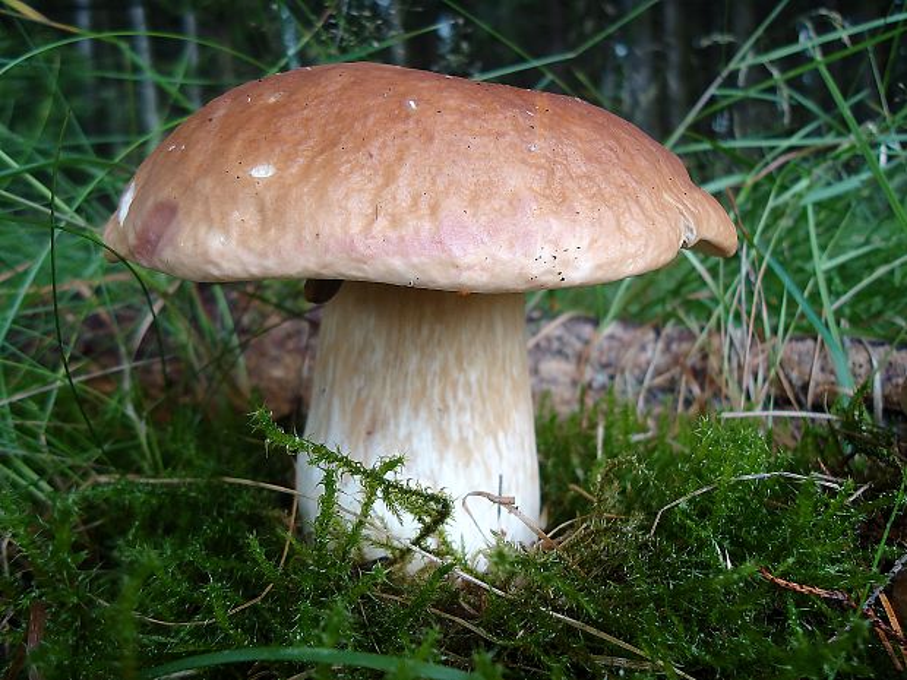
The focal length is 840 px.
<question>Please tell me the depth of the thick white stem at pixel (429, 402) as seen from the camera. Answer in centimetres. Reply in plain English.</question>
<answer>Along the camera's viewing axis, the thick white stem at pixel (429, 402) is 21.4 centimetres out.</answer>
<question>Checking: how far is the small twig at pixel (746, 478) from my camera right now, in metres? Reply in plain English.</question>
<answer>The small twig at pixel (746, 478) sits 0.206 metres from the camera.</answer>
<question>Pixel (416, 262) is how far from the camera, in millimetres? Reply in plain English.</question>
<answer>The estimated depth of pixel (416, 262) from the camera is 160 millimetres.</answer>
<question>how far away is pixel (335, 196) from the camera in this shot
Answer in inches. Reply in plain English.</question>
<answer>Pixel (335, 196) appears at a camera distance of 6.5 inches.</answer>
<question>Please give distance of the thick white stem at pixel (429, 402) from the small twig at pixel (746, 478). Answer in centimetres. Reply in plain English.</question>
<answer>A straight line from the thick white stem at pixel (429, 402) to the small twig at pixel (746, 478) would be 8.1 centimetres long.</answer>
